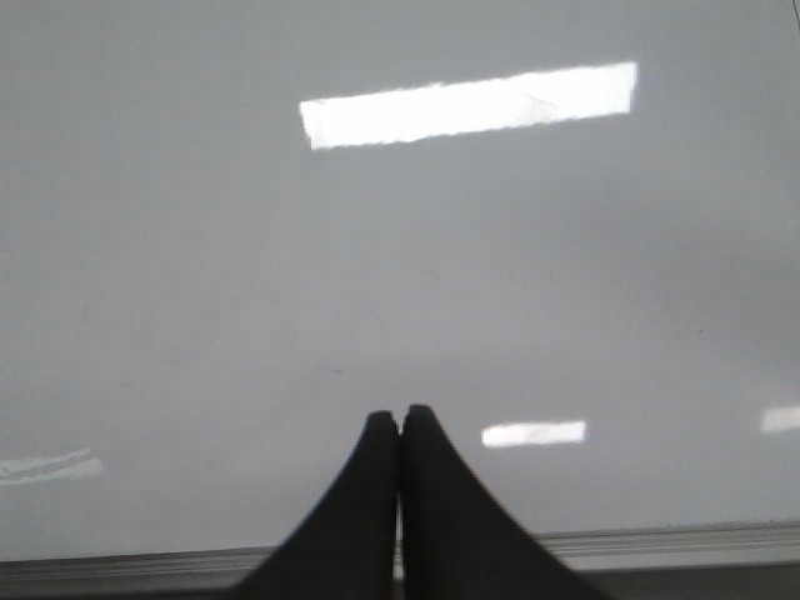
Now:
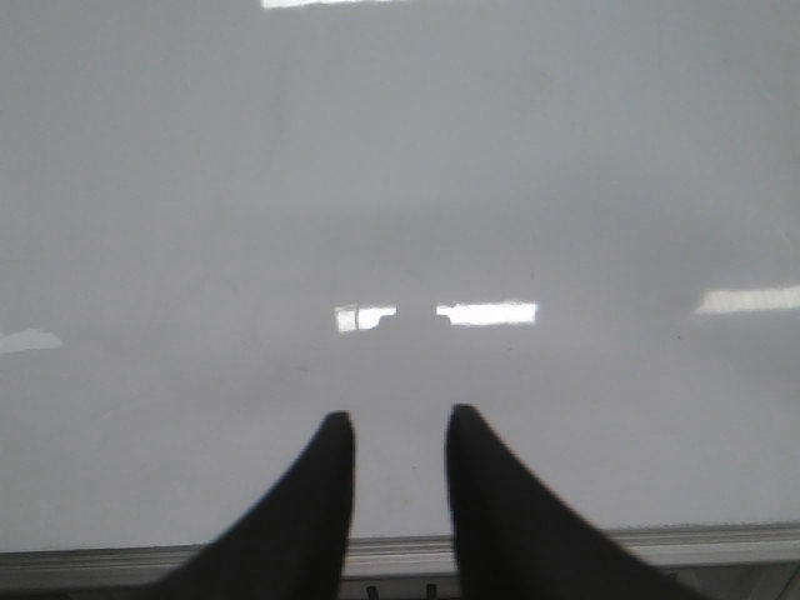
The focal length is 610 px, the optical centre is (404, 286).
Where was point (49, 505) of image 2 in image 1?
[94, 510]
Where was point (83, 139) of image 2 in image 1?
[154, 175]
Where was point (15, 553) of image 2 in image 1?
[57, 559]
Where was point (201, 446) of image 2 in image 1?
[241, 448]
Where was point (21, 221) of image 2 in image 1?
[96, 245]
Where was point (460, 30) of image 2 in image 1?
[474, 74]
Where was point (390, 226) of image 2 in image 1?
[417, 238]
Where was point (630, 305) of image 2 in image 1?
[647, 303]
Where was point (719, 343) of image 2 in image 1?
[739, 337]
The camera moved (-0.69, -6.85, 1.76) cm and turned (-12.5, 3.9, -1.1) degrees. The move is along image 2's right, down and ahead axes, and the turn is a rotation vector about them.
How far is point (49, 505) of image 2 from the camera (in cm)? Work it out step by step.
In image 1: (94, 510)
Lens distortion: small
Without the rotation = (94, 510) rotated by (12.5, -3.9, 1.1) degrees = (55, 367)
Shift in y = 367 - 505 = -138 px
Pixels from centre = 367 - 286 = 81 px
Depth = (focal length × move down - pixels from centre × move ahead) / shift = (610 × (-6.85) - 81 × 1.76) / (-138) = (-4178.5 - 142.56) / (-138) = -4321.06 / (-138) = 31.3 cm
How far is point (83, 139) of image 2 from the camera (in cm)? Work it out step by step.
In image 1: (154, 175)
Lens distortion: small
Without the rotation = (154, 175) rotated by (12.5, -3.9, 1.1) degrees = (88, 17)
Shift in y = 17 - 139 = -122 px
Pixels from centre = 17 - 286 = -269 px
Depth = (focal length × move down - pixels from centre × move ahead) / shift = (610 × (-6.85) - (-269) × 1.76) / (-122) = (-4178.5 - (-473.44)) / (-122) = -3705.06 / (-122) = 30.4 cm
